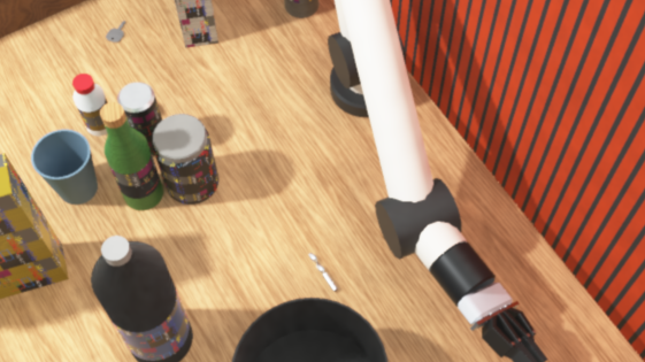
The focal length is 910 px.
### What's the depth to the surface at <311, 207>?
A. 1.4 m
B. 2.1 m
A

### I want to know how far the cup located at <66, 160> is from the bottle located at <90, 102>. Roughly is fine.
0.1 m

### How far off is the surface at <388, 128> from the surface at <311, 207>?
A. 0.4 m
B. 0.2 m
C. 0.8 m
B

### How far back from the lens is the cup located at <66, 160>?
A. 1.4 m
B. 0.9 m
A

